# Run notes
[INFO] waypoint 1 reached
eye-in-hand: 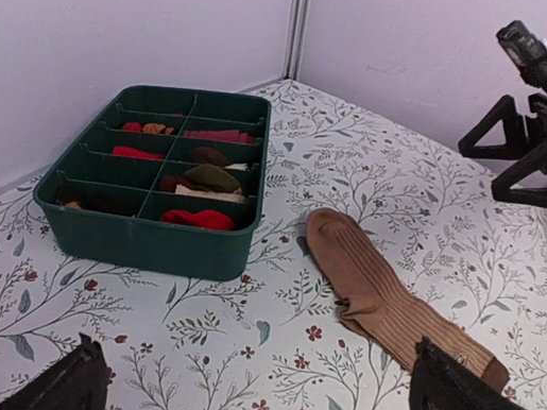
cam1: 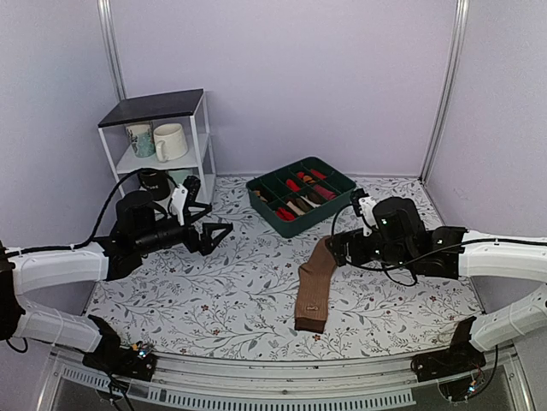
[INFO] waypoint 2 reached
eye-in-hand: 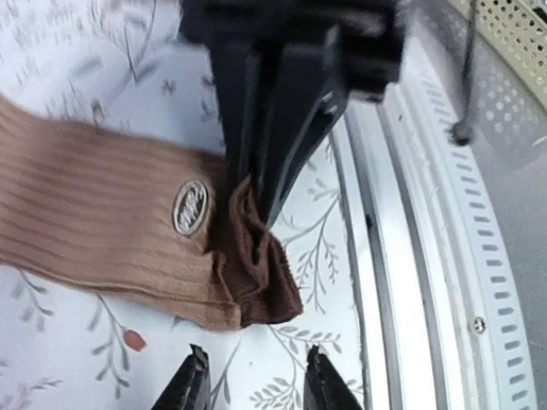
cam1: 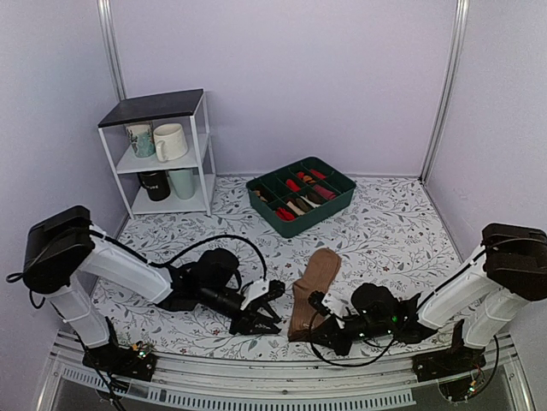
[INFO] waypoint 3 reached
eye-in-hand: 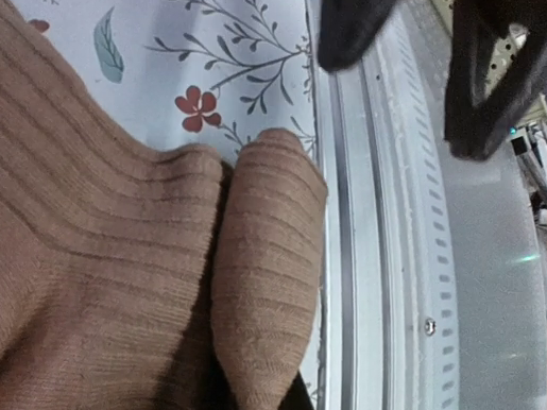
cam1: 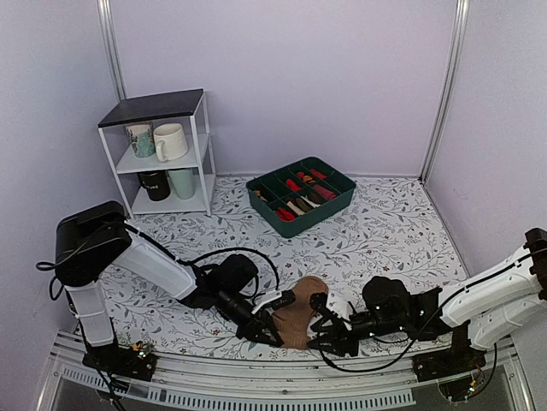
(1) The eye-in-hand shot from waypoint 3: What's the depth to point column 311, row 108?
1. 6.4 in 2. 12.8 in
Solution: 1.
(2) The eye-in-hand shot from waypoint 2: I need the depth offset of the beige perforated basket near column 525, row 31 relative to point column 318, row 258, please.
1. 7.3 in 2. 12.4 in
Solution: 1.
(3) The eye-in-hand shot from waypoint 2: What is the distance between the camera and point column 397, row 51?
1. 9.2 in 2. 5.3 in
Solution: 2.
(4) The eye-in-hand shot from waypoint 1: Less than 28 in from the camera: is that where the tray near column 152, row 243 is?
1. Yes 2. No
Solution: 1.
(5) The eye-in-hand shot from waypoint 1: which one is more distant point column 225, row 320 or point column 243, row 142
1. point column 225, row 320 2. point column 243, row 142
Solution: 2.
